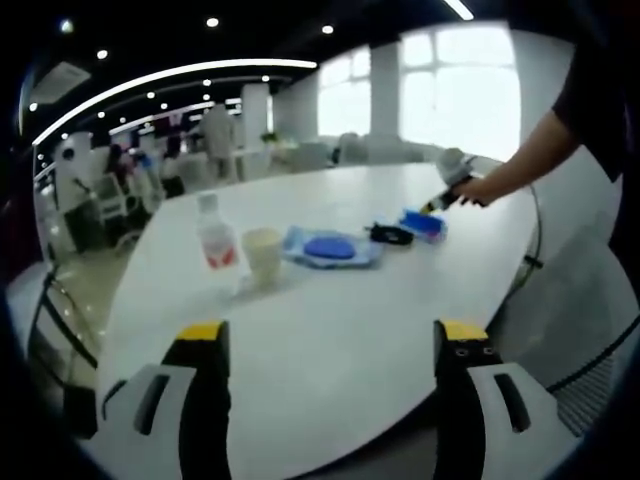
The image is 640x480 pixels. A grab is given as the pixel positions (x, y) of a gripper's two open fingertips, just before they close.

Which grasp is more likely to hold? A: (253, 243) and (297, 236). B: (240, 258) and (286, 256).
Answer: B

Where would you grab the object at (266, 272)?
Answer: [[239, 256], [287, 247]]

